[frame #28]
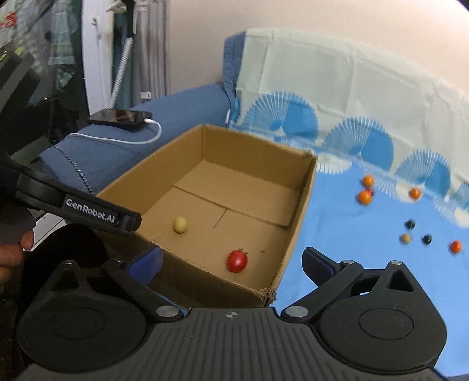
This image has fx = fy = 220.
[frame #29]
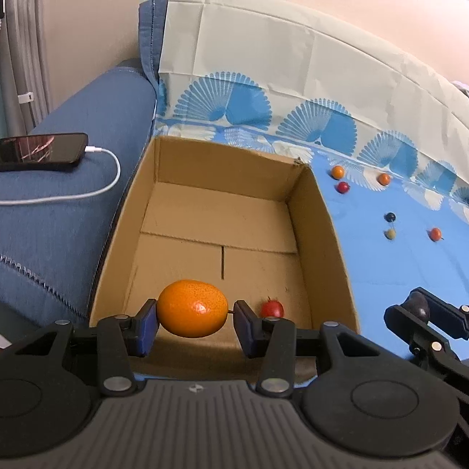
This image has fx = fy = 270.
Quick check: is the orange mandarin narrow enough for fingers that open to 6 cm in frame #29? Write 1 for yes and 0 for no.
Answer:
1
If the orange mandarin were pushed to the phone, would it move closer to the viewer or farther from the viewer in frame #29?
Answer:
Farther.
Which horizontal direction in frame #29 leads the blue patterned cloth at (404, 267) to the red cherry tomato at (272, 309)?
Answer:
Left.
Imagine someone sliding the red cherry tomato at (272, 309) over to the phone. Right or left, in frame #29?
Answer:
Left.
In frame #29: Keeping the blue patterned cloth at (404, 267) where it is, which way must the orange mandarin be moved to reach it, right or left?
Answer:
Right.
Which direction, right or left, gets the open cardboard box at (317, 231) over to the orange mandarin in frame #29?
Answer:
Left.
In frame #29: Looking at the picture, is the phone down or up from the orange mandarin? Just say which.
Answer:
Up.
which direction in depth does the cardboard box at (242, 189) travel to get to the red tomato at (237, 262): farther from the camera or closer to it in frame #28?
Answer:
Closer.
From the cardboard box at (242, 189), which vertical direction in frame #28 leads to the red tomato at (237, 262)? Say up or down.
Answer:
Down.
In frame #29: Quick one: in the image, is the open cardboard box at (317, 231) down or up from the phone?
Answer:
Down.
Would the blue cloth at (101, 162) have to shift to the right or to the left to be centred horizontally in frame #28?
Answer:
Right.
